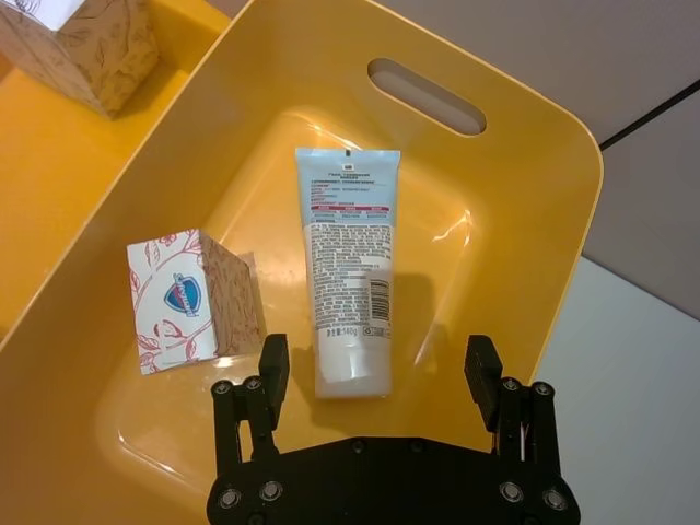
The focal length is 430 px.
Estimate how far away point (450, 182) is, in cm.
32.3
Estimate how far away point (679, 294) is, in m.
0.320
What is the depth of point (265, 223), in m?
0.309
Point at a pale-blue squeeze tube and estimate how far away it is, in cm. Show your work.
Location: (348, 264)
Opposite edges: (348, 150), (348, 397)
Apparent size = 397 - 150 = 247 px
True size ≈ 14.7 cm
Depth = focal length · true size / apparent size = 430 · 14.7 / 247 = 25.6 cm
